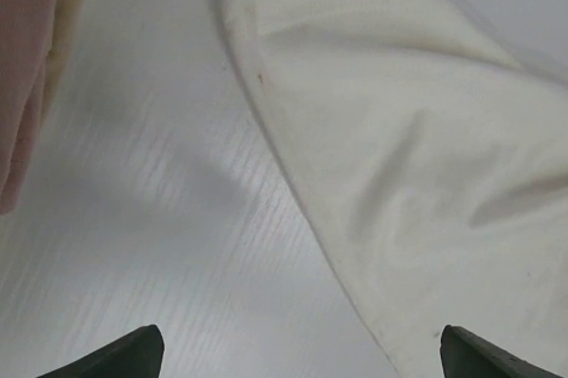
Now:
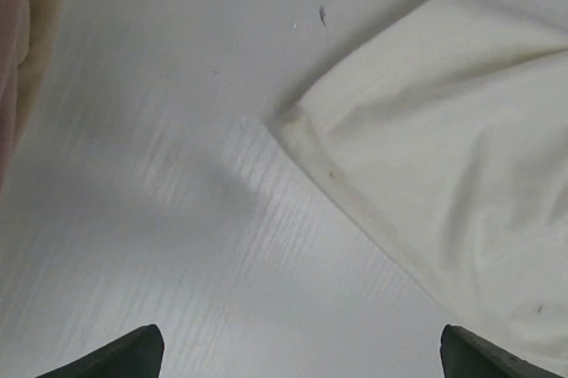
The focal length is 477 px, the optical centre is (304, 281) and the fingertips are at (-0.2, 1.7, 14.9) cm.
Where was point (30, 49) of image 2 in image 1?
[53, 45]
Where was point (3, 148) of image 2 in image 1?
[30, 134]
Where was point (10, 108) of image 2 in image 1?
[38, 97]
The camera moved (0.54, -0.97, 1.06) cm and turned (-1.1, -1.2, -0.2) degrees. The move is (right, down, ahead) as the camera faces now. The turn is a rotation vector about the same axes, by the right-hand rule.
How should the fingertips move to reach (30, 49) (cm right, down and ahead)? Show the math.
Same point in image 1: (53, 45)
Lens distortion: small
Corrected for the turn = (53, 45) rotated by (1.1, 1.2, 0.2) degrees = (64, 35)
Disparity in x = 64 − 30 = 34 px
Pixels from centre = 64 − 304 = -240 px
Depth = (focal length × move right − pixels from centre × move ahead) / disparity = (477 × 0.54 − (-240) × 1.06) / 34 = (257.58 − (-254.4)) / 34 = 511.98 / 34 = 15.1 cm
Right of the camera ≈ -8.8 cm
Down from the camera ≈ -7.5 cm
Offset = (right, down, depth) − fingertips = (-8.8, -7.5, 15.1) − (-0.2, 1.7, 14.9) = (-8.6, -9.2, 0.2) cm
Between the fingers? no
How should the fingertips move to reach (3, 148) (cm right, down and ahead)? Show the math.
Same point in image 1: (30, 134)
Lens distortion: small
Corrected for the turn = (30, 134) rotated by (1.1, 1.2, 0.2) degrees = (42, 125)
Disparity in x = 42 − 3 = 39 px
Pixels from centre = 42 − 304 = -262 px
Depth = (focal length × move right − pixels from centre × move ahead) / disparity = (477 × 0.54 − (-262) × 1.06) / 39 = (257.58 − (-277.72)) / 39 = 535.3 / 39 = 13.7 cm
Right of the camera ≈ -8.8 cm
Down from the camera ≈ -3.9 cm
Offset = (right, down, depth) − fingertips = (-8.8, -3.9, 13.7) − (-0.2, 1.7, 14.9) = (-8.6, -5.6, -1.2) cm
Between the fingers? no
